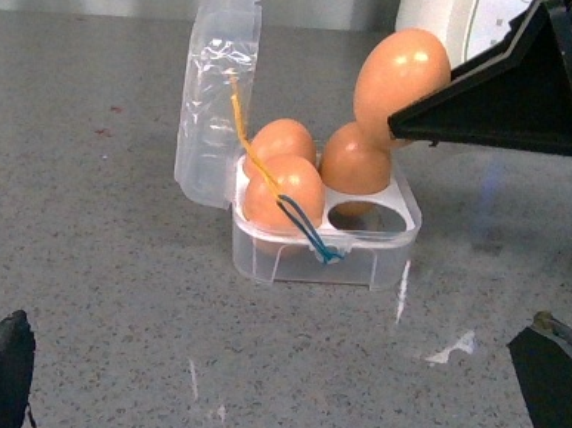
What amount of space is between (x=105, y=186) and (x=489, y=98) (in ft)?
0.796

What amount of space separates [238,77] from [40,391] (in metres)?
0.159

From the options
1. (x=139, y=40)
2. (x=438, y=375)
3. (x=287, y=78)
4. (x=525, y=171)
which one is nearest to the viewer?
(x=438, y=375)

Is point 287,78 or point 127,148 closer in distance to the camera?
point 127,148

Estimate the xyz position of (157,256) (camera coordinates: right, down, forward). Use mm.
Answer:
(-72, 24, 326)

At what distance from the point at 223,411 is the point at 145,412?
1.28 inches

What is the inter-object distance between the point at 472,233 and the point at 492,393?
0.131 metres

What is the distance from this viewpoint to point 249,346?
0.277 metres

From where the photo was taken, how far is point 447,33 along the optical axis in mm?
517

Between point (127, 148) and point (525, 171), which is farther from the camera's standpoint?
point (525, 171)

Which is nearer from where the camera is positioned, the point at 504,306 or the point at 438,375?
the point at 438,375

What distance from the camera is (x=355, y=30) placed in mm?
759

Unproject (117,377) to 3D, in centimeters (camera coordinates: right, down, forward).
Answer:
(-7.4, 7.2, 25.3)

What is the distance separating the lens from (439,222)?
1.281 ft

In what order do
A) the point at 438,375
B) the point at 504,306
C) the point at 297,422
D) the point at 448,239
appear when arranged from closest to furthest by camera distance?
the point at 297,422
the point at 438,375
the point at 504,306
the point at 448,239

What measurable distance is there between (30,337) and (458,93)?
212 mm

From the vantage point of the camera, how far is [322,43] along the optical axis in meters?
0.706

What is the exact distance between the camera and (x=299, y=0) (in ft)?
2.408

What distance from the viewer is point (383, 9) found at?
746 mm

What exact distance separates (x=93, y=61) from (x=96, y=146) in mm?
201

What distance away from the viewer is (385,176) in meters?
0.332

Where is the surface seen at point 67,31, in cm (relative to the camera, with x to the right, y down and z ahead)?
(-25.6, -21.4, 66.4)

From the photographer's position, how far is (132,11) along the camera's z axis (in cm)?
72.4
